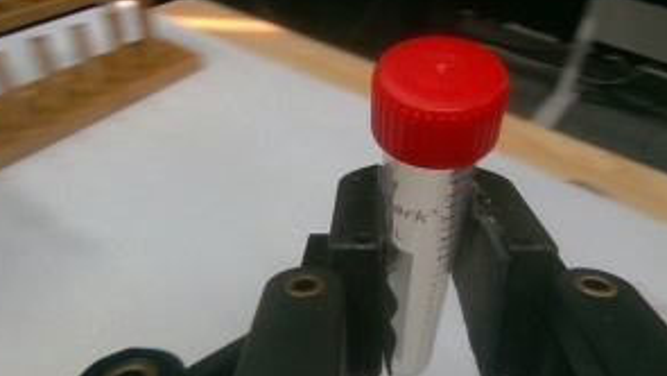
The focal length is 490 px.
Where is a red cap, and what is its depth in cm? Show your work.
Location: (442, 82)
Endpoints: (436, 168), (442, 37)
Span in pixels = √((442 − 436)² + (168 − 37)²) = 131 px
Actual span ≈ 1.9 cm
Depth = focal length × actual span ÷ span in pixels = 490 × 1.9 ÷ 131 = 7.1 cm
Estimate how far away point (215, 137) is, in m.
0.393
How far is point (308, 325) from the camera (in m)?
0.062
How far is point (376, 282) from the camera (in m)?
0.077
